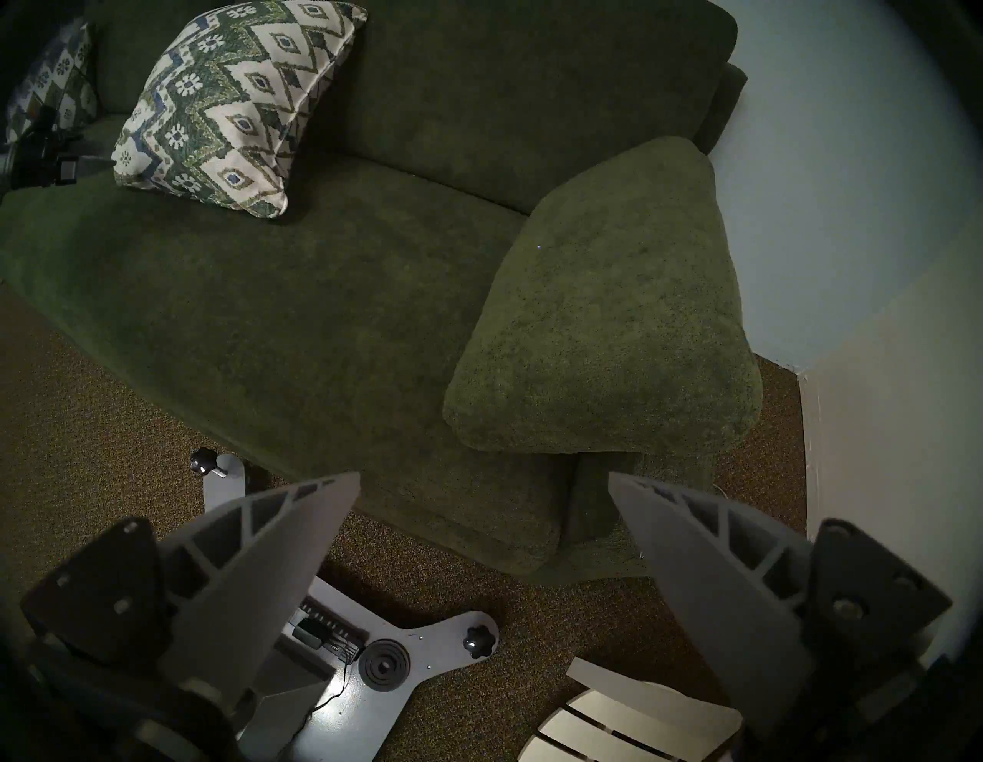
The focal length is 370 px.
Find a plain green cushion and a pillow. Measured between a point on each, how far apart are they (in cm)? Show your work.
Plain green cushion: pixel (305, 337), depth ~ 48.4 cm
Pillow: pixel (609, 345), depth ~ 29.2 cm
Offset in the image plane ~ 33.9 cm
Depth offset = 48.4 - 29.2 = 19.2 cm
Distance = sqrt(offset in the image plane**2 + depth offset**2) = sqrt(33.9**2 + 19.2**2) = 39.0 cm
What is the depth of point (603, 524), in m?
0.358
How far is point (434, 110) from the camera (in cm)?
61.9
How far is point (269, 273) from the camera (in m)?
0.525
